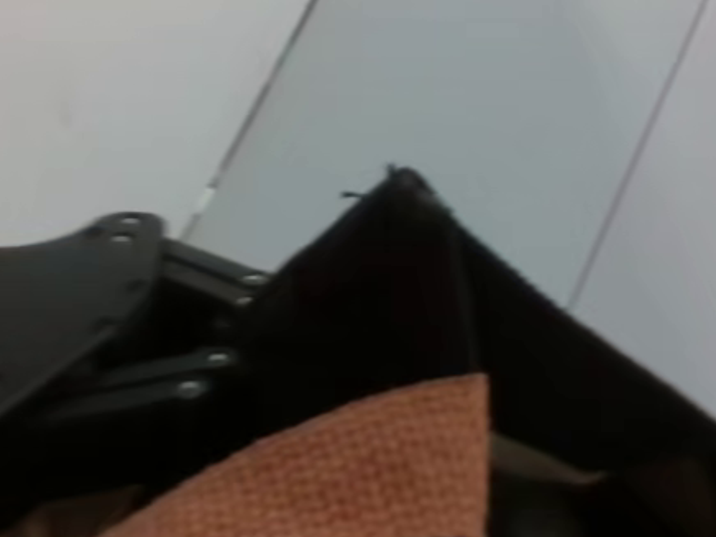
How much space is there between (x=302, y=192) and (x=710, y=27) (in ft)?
1.071

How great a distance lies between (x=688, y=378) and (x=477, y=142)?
24.1 cm

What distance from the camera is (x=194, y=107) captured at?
0.861 m

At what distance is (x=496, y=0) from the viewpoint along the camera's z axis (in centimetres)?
77.2

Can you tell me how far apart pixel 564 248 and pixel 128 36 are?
39.4cm

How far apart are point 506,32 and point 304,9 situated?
23.6 cm

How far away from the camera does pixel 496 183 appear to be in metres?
0.707

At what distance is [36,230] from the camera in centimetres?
79.5

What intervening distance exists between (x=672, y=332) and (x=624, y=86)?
0.184 metres

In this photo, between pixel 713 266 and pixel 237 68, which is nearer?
pixel 713 266

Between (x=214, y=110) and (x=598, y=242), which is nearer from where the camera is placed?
(x=598, y=242)

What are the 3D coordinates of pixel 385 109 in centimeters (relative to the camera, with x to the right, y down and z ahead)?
(2.1, -12.6, 79.1)

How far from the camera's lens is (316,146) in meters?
0.816

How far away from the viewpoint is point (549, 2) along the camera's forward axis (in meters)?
0.745

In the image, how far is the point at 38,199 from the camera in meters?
0.791

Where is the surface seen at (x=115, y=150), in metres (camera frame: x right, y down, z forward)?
(-0.198, -0.097, 0.825)

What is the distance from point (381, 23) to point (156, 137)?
0.210 m

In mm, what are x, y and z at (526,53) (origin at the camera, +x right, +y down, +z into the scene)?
(124, -158, 738)

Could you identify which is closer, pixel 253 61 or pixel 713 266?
pixel 713 266

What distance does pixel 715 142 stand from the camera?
63.2cm

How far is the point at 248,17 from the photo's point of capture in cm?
87.2
